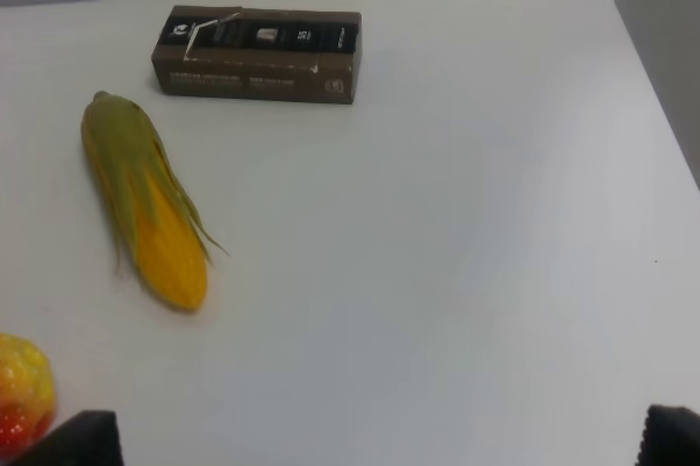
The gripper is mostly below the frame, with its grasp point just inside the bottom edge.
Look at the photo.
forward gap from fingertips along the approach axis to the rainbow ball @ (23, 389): 18.8 cm
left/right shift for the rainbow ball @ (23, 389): left: 16.5 cm
